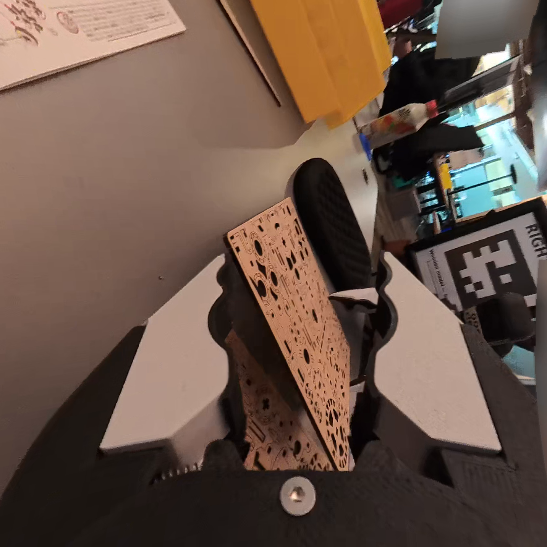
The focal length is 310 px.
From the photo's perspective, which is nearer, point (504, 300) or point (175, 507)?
point (175, 507)

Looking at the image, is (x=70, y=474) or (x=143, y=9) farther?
(x=143, y=9)

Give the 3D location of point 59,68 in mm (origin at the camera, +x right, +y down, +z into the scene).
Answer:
(-91, -88, 147)

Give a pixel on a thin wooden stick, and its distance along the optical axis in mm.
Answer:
[246,42], 294 mm

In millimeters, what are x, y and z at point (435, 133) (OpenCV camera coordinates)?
(1066, -918, 1927)

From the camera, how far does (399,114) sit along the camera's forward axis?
73.9cm

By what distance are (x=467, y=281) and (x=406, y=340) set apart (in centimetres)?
74.3

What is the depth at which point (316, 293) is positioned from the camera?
29.7cm

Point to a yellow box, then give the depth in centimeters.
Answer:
[309, 6], 30.9 centimeters

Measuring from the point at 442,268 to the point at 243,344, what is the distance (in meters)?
0.690

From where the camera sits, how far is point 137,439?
0.213 feet

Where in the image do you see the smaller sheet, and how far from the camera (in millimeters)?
[269,415], 205 millimeters

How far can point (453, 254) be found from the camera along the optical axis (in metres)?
0.712

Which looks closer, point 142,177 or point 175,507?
point 175,507

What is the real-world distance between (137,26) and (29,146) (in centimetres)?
11.1

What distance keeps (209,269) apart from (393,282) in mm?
69

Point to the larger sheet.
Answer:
(293,320)

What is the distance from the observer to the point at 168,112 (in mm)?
196

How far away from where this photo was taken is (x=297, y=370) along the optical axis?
0.229 meters

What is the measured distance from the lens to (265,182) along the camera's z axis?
10.75 inches

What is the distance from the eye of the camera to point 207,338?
88 mm
